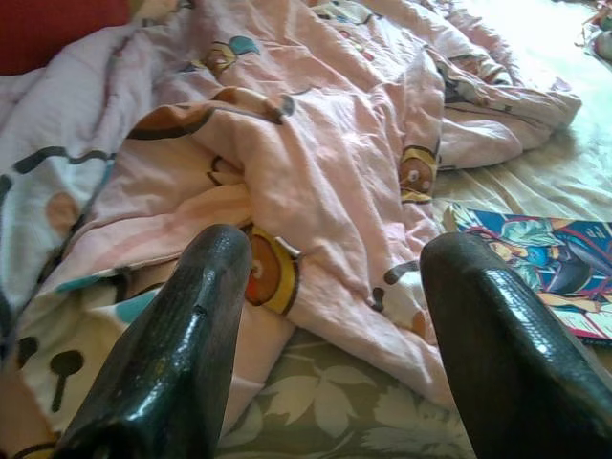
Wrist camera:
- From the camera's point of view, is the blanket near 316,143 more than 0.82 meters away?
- No
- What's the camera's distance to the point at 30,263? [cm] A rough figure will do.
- It's about 27 centimeters away.
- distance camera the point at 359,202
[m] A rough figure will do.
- Its depth is about 0.33 meters.
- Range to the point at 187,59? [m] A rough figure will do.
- Approximately 0.55 meters.
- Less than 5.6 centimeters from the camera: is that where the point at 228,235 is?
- No
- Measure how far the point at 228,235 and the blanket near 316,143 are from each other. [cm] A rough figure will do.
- Roughly 26 centimeters.
